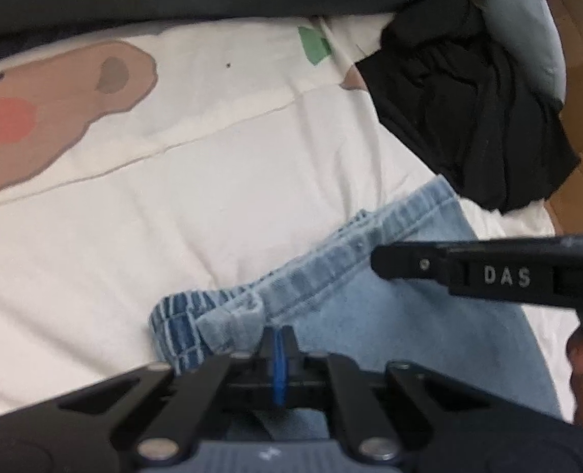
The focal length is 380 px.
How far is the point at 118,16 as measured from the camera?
221 mm

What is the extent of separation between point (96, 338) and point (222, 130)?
14.6cm

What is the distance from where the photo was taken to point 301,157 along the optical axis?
0.247 meters

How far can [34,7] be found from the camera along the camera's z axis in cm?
16.8

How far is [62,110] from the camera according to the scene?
181mm

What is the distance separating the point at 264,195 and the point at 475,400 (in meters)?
0.171

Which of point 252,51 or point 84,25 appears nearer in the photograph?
point 84,25

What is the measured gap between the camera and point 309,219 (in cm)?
22.7

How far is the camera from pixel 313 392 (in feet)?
0.296

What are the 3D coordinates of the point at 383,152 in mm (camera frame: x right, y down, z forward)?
(73, -67, 287)

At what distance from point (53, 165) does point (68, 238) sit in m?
0.045

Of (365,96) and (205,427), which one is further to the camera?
(365,96)

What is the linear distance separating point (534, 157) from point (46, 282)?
429 millimetres

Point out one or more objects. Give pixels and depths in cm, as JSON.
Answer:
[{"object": "crumpled black garment", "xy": [467, 110], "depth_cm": 31.8}, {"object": "grey pillow", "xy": [523, 23], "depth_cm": 30.7}, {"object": "cream printed bed sheet", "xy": [171, 196], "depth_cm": 19.3}]

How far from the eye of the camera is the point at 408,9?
0.320 m

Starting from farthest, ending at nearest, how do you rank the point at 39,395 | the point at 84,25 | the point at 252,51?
1. the point at 252,51
2. the point at 84,25
3. the point at 39,395

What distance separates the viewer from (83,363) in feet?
0.453

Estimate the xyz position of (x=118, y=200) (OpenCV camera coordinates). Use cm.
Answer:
(-8.9, -1.9, 17.8)
